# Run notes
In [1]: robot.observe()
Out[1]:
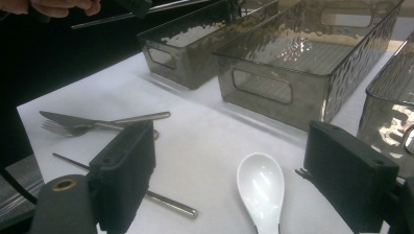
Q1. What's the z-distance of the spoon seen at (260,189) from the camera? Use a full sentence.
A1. Along the camera's viewing axis, the spoon seen at (260,189) is 210 millimetres out.

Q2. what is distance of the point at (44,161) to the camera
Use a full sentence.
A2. Looking through the camera, the point at (44,161) is about 313 millimetres away.

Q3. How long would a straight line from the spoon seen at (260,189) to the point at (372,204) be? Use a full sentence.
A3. The estimated distance from the point at (372,204) to the spoon seen at (260,189) is 150 millimetres.

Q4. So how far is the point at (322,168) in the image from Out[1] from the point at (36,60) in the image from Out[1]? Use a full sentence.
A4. The real-world distance between the point at (322,168) in the image from Out[1] and the point at (36,60) in the image from Out[1] is approximately 1170 millimetres.

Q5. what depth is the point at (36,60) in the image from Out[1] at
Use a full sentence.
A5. The camera is separated from the point at (36,60) in the image from Out[1] by 943 millimetres.

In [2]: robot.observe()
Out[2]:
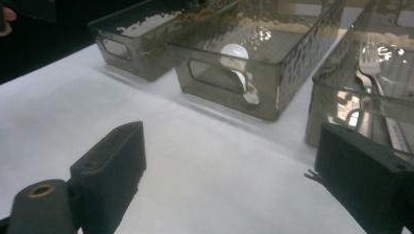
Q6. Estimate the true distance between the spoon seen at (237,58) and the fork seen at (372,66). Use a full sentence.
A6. As the crow flies, the spoon seen at (237,58) to the fork seen at (372,66) is 212 millimetres.

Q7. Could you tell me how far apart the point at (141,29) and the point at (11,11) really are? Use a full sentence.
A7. The distance separating the point at (141,29) and the point at (11,11) is roughly 250 millimetres.

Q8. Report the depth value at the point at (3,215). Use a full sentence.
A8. The distance from the camera to the point at (3,215) is 224 millimetres.

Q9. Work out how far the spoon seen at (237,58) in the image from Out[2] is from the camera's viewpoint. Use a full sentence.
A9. Measured from the camera, the spoon seen at (237,58) in the image from Out[2] is 232 millimetres away.

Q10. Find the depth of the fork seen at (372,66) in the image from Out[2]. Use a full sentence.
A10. The range from the camera to the fork seen at (372,66) in the image from Out[2] is 308 millimetres.

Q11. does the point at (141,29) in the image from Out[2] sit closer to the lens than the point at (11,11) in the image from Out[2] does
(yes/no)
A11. no

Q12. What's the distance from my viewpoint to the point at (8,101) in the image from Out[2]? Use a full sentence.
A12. From the lens, the point at (8,101) in the image from Out[2] is about 391 millimetres away.

